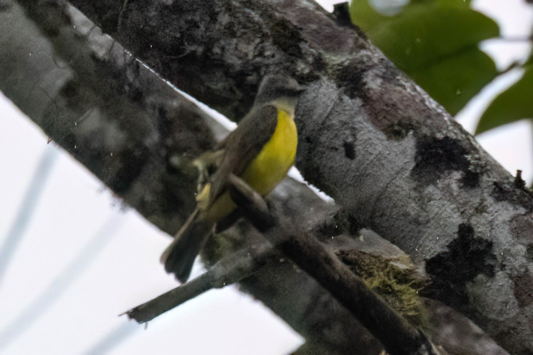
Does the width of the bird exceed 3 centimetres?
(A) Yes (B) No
(A) Yes
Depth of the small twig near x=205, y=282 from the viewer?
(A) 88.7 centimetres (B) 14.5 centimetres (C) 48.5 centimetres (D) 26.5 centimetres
(C) 48.5 centimetres
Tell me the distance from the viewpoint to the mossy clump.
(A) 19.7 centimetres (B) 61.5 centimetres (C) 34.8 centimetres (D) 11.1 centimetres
(B) 61.5 centimetres
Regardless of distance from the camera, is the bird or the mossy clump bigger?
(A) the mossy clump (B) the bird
(B) the bird
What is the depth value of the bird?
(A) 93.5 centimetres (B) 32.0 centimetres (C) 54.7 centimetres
(C) 54.7 centimetres
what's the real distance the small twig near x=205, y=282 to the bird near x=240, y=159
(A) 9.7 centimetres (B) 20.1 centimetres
(A) 9.7 centimetres
